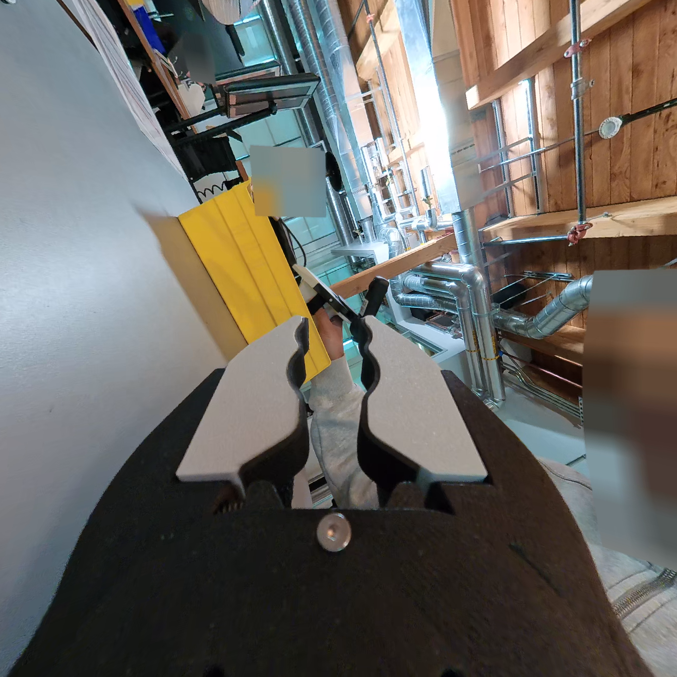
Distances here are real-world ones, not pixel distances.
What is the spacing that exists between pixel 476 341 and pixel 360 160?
3.389 m

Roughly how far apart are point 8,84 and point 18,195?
0.080 meters

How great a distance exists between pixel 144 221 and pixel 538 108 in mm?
3493

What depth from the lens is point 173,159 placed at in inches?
20.67

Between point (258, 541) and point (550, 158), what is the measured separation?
3.551 meters

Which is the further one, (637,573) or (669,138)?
(669,138)

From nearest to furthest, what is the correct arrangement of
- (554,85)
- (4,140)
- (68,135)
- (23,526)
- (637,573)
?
(23,526)
(4,140)
(68,135)
(637,573)
(554,85)

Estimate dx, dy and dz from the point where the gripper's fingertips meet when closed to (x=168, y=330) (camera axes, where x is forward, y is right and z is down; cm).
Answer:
(4.2, -11.0, 0.4)

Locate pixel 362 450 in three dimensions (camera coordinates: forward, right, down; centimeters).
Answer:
(7.6, 0.6, 3.0)

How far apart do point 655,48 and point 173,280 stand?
3.059m

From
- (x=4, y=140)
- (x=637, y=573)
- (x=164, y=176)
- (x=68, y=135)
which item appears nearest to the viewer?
(x=4, y=140)

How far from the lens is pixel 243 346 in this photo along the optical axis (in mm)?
388

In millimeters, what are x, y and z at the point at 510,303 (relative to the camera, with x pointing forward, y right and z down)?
(3277, 1983, -405)

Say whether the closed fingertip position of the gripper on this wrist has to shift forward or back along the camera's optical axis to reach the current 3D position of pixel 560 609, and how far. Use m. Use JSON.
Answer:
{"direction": "back", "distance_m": 0.103}

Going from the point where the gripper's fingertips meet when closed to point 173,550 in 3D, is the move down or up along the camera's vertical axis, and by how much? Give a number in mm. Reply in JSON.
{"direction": "down", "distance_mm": 45}

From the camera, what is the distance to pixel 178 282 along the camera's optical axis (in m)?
0.248

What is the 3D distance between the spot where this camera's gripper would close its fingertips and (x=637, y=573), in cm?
37.2

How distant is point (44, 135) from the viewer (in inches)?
5.86

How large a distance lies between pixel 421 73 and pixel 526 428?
3442mm

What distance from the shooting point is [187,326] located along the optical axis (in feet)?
0.719

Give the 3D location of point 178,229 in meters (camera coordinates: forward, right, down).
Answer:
(0.331, -0.186, -0.127)

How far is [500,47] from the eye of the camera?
8.298 feet

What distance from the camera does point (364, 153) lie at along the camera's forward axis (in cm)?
433.8

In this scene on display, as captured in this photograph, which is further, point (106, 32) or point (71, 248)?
point (106, 32)

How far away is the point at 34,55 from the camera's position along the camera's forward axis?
17.9 cm

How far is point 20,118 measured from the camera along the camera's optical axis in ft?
0.444

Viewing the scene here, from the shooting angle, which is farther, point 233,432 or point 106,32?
point 106,32
